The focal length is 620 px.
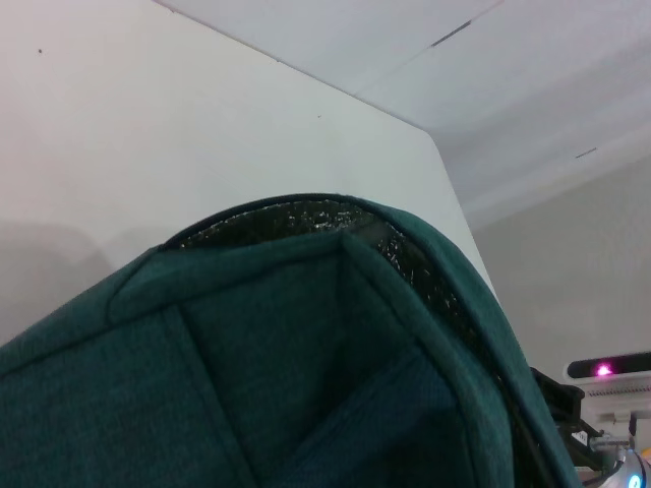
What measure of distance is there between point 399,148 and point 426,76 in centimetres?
9.7

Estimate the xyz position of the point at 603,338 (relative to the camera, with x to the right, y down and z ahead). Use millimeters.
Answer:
(684, 220, 1505)

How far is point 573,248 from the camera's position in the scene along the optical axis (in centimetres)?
152.6

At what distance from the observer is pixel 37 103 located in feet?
1.097

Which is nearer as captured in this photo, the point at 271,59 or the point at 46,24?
the point at 46,24

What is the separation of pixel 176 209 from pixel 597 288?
53.21 inches

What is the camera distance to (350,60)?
610 mm

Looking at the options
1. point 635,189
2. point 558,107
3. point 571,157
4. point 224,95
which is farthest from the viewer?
point 635,189

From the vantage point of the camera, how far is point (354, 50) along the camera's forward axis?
1.947 ft

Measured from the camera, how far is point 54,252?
0.309 meters

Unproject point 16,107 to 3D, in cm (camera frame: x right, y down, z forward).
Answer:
(-15.6, -7.2, 32.3)

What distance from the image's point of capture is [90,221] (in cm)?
33.5

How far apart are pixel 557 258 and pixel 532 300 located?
0.401ft

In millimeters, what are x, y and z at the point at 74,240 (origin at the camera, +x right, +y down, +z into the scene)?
(-126, -3, 322)

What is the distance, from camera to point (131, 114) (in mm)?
393

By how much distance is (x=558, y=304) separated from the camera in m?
1.548

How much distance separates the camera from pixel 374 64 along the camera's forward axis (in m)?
0.632

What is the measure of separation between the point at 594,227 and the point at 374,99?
99.9cm

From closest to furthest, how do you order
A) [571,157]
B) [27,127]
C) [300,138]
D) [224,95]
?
[27,127] → [224,95] → [300,138] → [571,157]

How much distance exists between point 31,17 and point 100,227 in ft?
0.414

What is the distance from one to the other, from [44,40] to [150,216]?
0.375ft

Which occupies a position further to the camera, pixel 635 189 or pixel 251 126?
pixel 635 189

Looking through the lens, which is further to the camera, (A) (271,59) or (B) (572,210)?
(B) (572,210)
